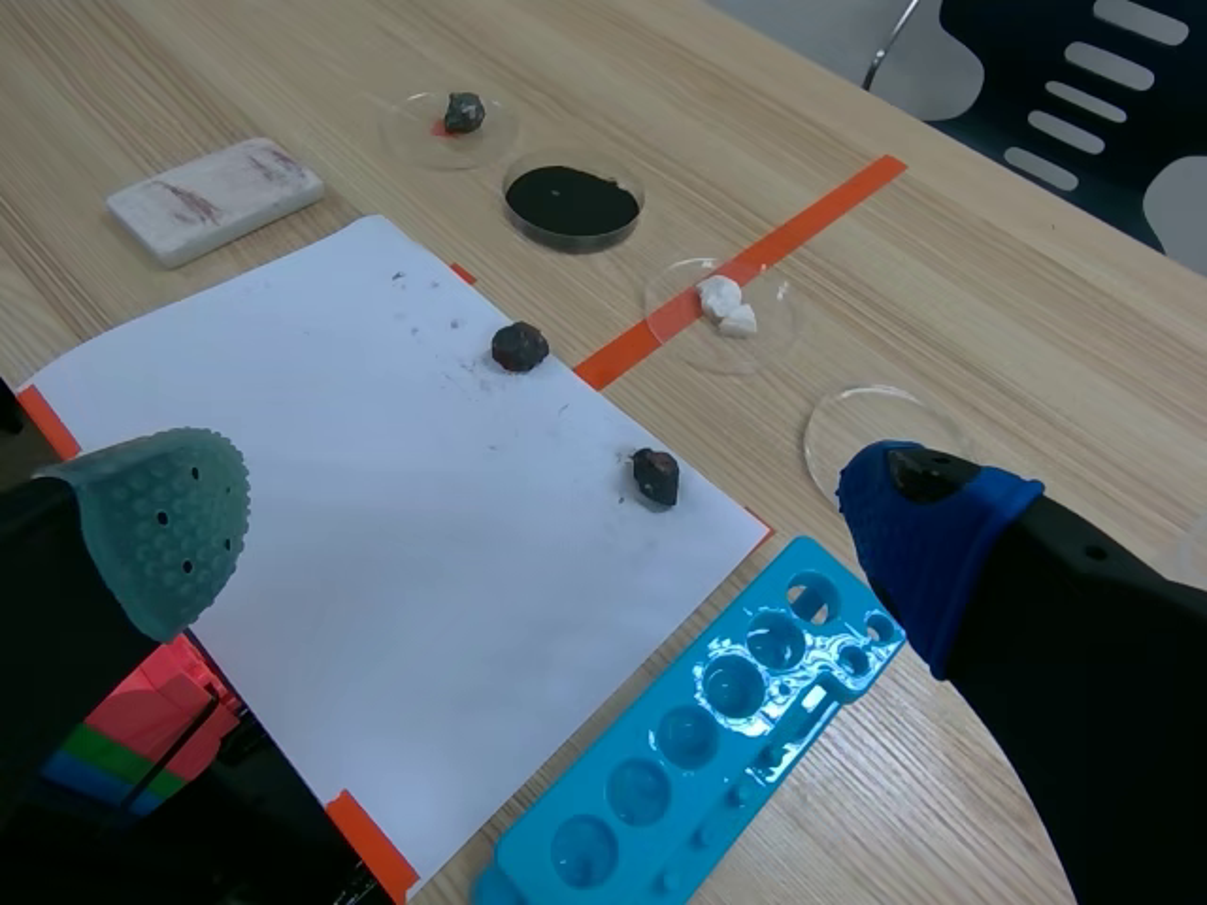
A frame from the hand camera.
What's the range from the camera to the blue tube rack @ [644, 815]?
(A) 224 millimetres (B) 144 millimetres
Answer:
A
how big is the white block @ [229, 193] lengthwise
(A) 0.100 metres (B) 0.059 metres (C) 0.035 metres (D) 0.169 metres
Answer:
A
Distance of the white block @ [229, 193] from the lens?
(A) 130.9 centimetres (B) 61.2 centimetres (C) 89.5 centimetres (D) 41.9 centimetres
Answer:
D
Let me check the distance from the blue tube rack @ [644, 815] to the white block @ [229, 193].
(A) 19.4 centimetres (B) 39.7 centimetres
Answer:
B
